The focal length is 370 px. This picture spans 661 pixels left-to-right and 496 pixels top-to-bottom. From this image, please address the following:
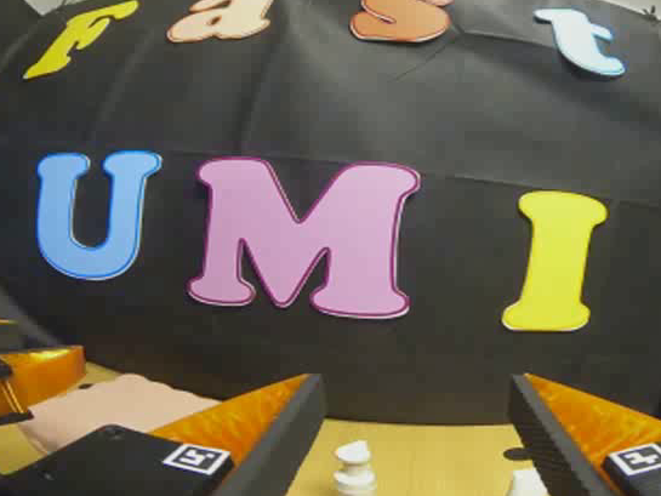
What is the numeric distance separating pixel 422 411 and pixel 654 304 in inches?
20.15

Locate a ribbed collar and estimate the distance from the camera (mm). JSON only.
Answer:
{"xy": [354, 483], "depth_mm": 319}

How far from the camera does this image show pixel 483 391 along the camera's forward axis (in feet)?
1.833

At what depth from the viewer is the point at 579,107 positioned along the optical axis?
49.6cm

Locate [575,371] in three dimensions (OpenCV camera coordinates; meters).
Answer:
(0.435, 0.263, 0.524)

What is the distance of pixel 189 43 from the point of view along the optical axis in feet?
2.003

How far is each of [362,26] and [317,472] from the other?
0.879m

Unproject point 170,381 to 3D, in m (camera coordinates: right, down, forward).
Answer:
(-0.368, 0.313, 0.680)

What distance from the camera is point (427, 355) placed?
56.5 centimetres

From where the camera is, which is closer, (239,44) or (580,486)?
(580,486)

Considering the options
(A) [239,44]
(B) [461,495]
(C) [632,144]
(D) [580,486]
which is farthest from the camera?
(A) [239,44]

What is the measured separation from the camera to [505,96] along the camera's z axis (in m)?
0.519

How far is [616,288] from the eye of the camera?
19.67 inches

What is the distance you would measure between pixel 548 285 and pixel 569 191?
0.186 metres

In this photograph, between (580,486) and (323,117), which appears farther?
(323,117)

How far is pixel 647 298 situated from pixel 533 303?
0.262m

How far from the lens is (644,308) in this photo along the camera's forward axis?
19.31 inches

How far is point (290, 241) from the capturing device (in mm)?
574
